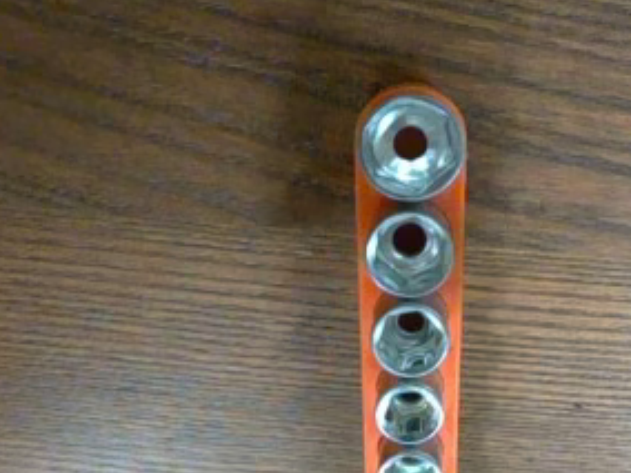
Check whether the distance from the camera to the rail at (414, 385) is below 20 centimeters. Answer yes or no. Yes
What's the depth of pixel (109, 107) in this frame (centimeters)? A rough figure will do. 13 centimeters
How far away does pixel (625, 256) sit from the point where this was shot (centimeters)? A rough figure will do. 13 centimeters
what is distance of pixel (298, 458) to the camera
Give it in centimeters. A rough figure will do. 14 centimeters
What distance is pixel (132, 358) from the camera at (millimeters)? 144 millimeters
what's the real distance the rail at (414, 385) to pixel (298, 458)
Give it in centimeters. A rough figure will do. 4 centimeters
